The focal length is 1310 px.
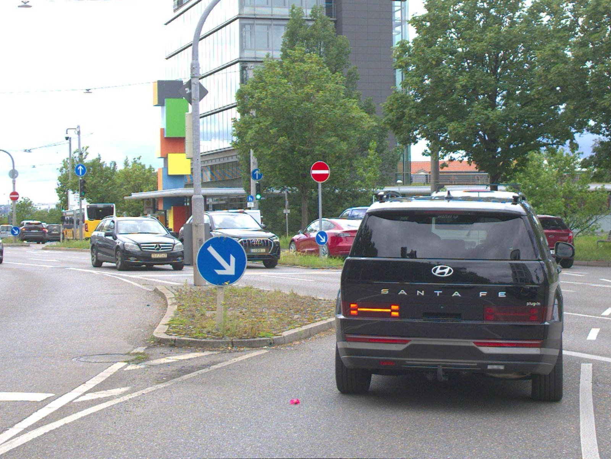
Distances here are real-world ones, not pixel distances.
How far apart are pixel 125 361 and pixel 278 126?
4505 centimetres

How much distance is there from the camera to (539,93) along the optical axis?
46.3 meters

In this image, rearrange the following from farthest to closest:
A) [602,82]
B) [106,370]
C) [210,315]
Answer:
[602,82] → [210,315] → [106,370]

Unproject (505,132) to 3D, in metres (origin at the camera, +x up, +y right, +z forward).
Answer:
(3.35, 6.94, 45.37)

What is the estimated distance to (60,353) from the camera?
1517cm

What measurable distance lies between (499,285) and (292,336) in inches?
248

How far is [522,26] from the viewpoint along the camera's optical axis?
4402 centimetres

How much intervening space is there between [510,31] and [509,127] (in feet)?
13.0

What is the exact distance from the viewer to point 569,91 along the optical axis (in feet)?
129

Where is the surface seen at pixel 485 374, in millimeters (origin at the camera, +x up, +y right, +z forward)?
(-1064, 1331, 9695)

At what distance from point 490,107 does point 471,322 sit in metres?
33.6

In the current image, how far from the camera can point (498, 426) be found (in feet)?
33.3

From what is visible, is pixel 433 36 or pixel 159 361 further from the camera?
pixel 433 36

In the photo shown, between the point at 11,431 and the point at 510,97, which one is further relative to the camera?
the point at 510,97

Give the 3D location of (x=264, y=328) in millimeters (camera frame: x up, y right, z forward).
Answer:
(-1275, -535, 16959)

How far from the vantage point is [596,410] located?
1125 centimetres

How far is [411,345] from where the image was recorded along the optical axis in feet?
32.3

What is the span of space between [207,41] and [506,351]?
49.7 ft

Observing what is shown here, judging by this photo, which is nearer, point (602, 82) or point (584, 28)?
point (602, 82)

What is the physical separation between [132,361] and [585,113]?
26200 mm

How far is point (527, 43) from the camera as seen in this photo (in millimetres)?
43222

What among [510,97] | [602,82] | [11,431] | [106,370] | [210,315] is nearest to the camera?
[11,431]

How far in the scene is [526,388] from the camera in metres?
9.74
